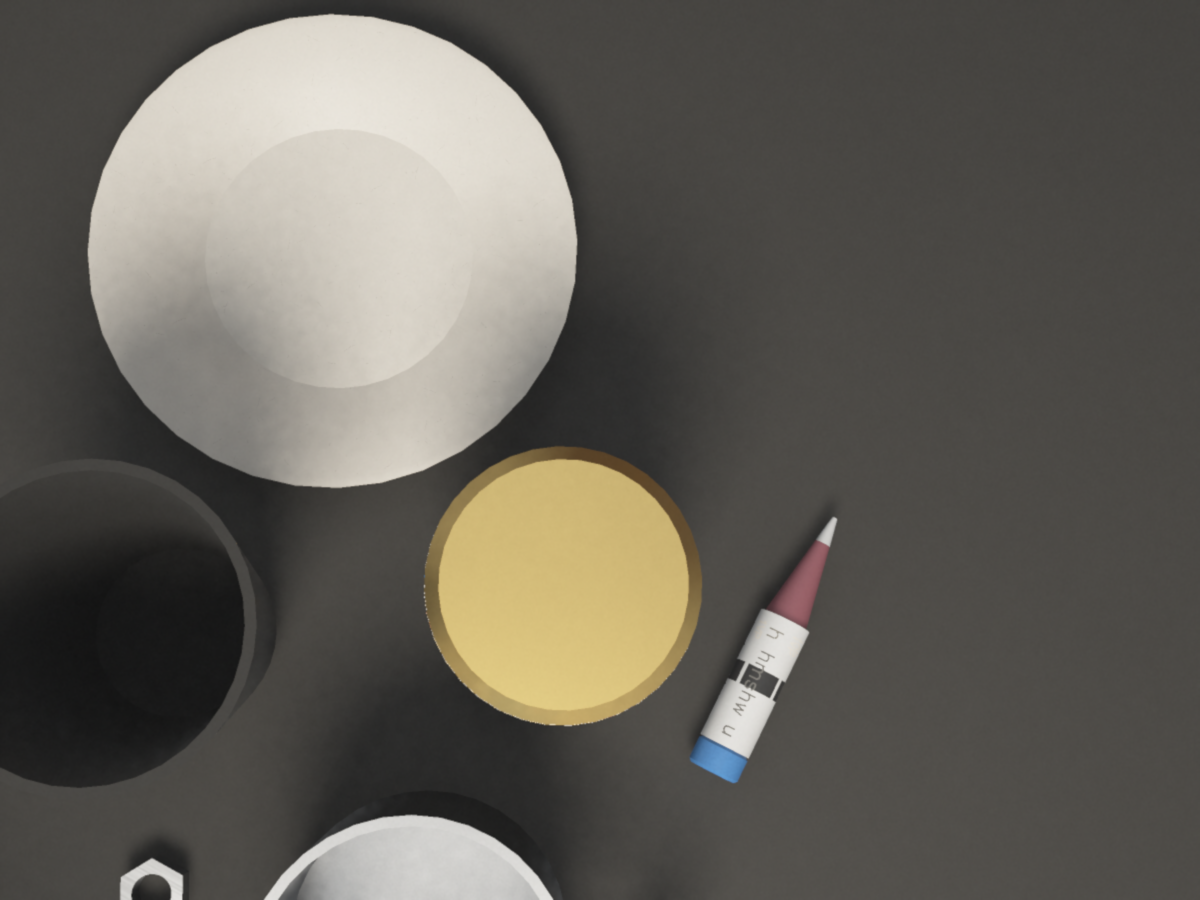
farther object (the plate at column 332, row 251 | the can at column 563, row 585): The plate
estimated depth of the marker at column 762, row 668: 0.50 meters
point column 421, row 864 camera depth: 0.50 meters
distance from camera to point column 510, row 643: 0.40 meters
